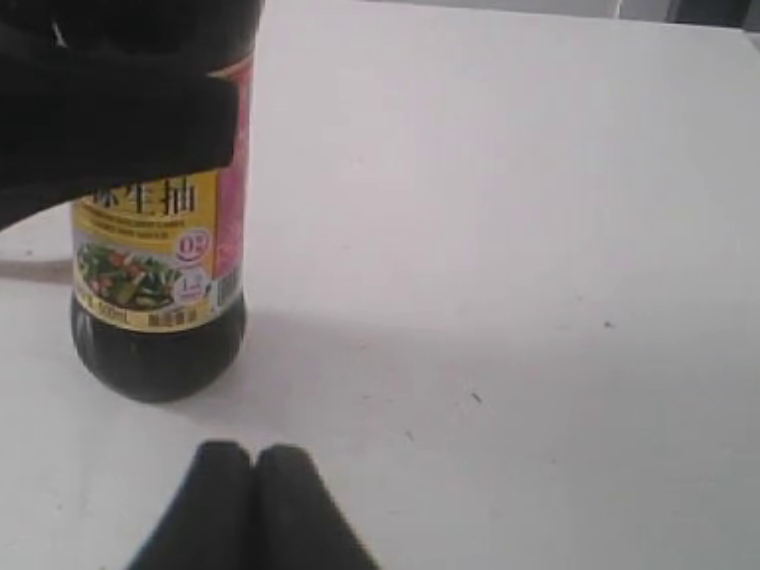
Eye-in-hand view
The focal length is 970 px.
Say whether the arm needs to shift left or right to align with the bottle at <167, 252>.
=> left
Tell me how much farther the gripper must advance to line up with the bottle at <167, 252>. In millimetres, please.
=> 184 millimetres
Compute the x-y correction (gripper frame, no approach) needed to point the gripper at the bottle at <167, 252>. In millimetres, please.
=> left 24 millimetres, then down 32 millimetres
